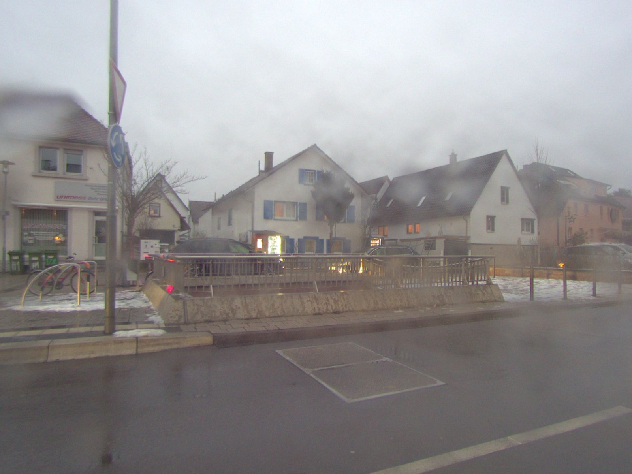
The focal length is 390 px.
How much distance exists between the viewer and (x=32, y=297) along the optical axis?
27.8ft

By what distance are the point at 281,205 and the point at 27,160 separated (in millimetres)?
13876

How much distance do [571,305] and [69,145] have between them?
21581 millimetres

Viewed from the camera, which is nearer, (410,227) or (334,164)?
(334,164)

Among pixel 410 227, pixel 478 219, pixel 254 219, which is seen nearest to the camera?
pixel 254 219

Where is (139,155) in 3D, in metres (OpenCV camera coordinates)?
(-6.18, -2.75, 13.35)

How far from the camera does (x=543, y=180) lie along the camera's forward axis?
788 inches

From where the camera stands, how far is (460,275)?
9.38 meters

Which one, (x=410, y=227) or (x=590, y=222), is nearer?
(x=410, y=227)

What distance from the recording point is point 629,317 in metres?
8.10

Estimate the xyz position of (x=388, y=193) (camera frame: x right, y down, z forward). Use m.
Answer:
(8.02, -4.68, 43.90)

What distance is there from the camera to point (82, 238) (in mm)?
19229

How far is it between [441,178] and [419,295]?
103 ft

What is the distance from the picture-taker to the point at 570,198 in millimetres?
43514

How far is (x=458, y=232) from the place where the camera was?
32703 millimetres

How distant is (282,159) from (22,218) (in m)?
14.6

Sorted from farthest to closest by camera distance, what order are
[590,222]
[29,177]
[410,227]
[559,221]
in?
[590,222] → [559,221] → [410,227] → [29,177]

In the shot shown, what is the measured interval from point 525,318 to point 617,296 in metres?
5.32

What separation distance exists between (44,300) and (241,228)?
1880 centimetres

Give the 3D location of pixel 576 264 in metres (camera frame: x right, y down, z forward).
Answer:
(11.23, 1.12, 17.32)

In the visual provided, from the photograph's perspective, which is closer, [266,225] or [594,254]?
[594,254]

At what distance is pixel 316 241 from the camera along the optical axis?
86.2 ft

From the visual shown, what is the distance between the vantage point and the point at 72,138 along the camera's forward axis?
18778mm
